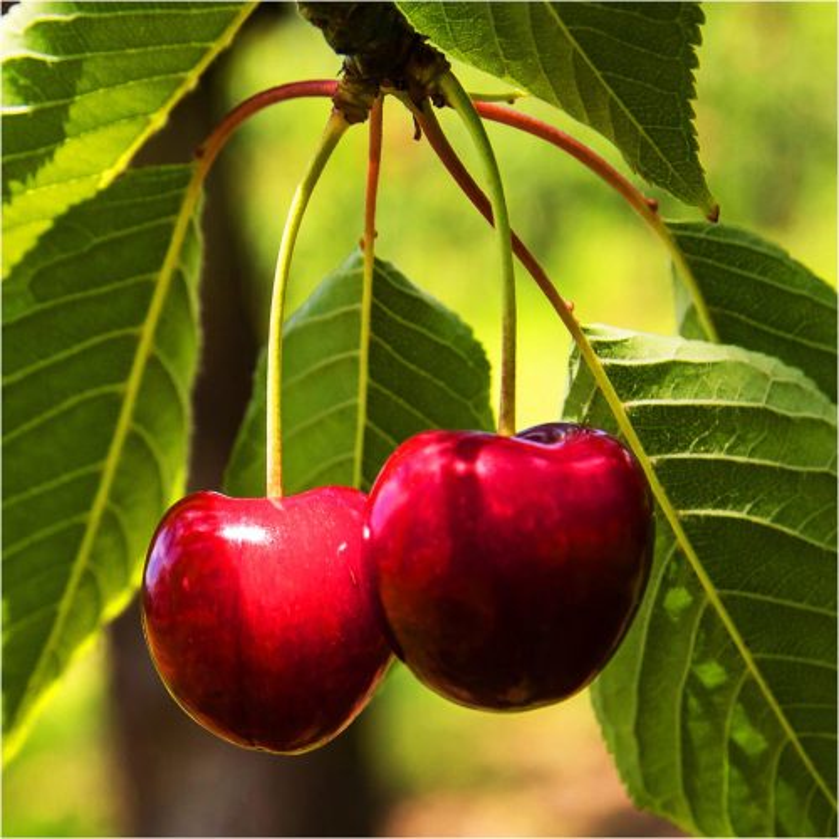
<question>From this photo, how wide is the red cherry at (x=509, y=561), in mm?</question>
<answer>25 millimetres.</answer>
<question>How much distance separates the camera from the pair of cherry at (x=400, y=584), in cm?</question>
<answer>18.1 centimetres.</answer>
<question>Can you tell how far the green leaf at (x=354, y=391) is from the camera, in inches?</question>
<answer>9.9 inches.</answer>
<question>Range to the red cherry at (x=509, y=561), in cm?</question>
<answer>17.8 centimetres.</answer>
